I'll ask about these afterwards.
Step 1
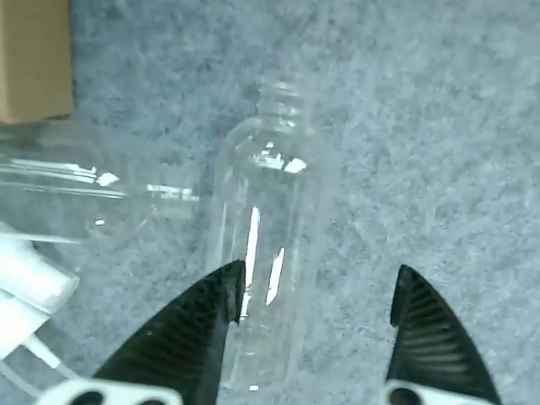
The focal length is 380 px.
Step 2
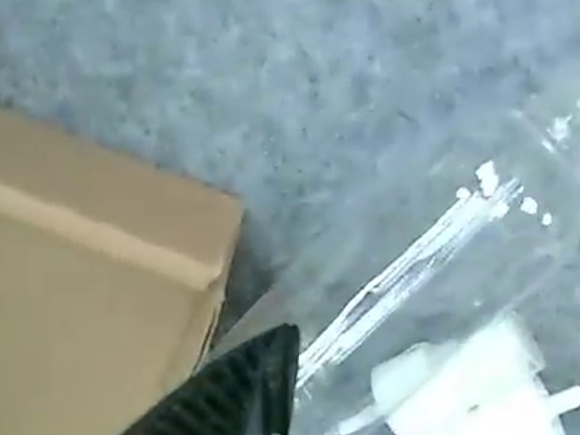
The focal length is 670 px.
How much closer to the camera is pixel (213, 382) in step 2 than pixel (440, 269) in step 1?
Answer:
6.3 centimeters
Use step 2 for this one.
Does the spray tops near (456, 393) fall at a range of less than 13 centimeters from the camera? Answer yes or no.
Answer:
no
